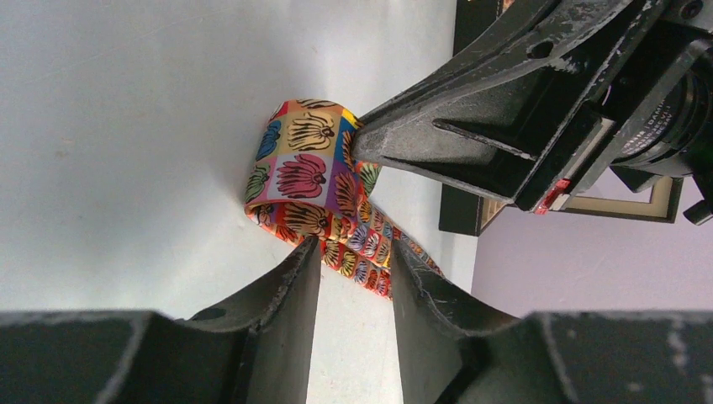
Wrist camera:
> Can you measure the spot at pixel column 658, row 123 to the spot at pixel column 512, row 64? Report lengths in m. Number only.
0.082
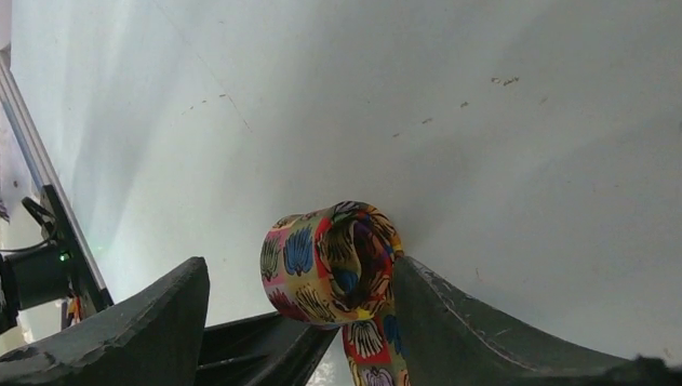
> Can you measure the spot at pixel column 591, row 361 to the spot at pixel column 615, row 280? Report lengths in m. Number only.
0.085
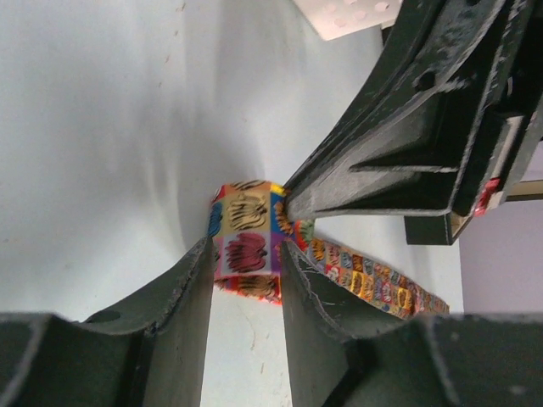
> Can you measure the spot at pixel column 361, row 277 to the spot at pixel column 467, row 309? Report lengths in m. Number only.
0.563
